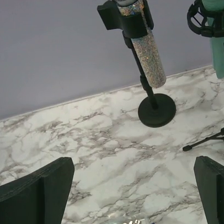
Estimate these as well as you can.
Would the mint microphone at pixel (219,55) remain out ahead of the end effector after it moves 500 mm forward? Yes or no?
no
How far forward along the gripper's axis does the glitter microphone at pixel (149,55) sit relative to the gripper's fingertips?
283 mm
How far must the arm move sideways so the gripper is aligned with the glitter microphone at pixel (149,55)?
right: 21 mm
